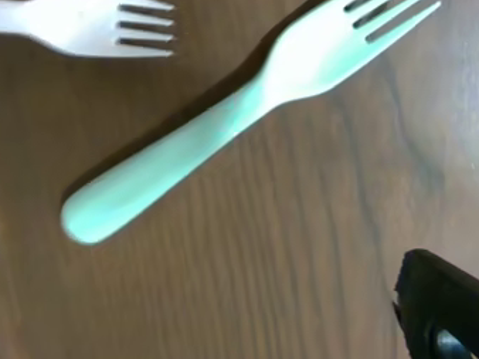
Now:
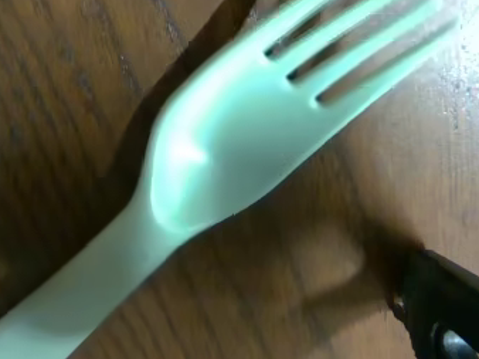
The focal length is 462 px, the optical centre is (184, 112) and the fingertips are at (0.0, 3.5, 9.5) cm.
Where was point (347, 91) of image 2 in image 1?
[382, 34]
